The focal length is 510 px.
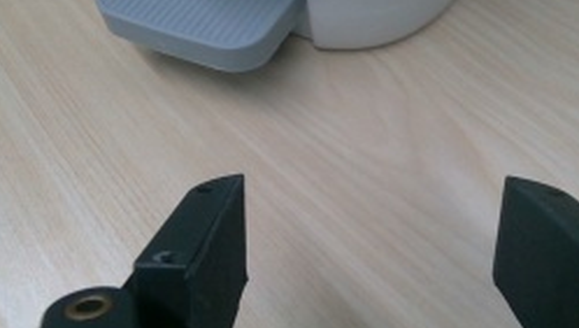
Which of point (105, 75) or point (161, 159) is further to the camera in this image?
point (105, 75)

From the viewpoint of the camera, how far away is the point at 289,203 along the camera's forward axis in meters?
0.166

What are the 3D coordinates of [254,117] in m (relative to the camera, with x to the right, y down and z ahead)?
(-0.012, -0.017, 0.186)

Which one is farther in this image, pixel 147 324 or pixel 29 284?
pixel 29 284

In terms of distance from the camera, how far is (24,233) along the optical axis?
17.0 centimetres

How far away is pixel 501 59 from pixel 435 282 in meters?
0.094

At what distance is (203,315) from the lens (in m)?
0.074

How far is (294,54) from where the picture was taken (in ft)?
0.656

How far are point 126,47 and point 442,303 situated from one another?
0.512ft

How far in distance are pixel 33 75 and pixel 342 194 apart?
133mm

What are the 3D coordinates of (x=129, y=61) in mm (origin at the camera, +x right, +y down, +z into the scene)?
(-63, -41, 206)

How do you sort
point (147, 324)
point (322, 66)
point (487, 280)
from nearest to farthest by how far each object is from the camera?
point (147, 324) < point (487, 280) < point (322, 66)

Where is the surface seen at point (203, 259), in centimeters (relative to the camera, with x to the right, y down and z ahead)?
(-1.2, 1.4, 7.4)

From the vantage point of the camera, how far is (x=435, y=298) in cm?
14.5

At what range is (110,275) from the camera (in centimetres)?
15.9

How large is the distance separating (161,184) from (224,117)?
33mm

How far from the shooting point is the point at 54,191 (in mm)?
177

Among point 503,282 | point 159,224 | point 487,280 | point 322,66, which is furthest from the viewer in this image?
point 322,66

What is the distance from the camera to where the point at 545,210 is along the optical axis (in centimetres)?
8.1

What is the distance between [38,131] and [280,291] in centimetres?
11.1

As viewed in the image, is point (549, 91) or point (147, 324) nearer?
point (147, 324)

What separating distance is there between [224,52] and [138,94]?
5.0cm

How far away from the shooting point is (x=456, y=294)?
145 mm
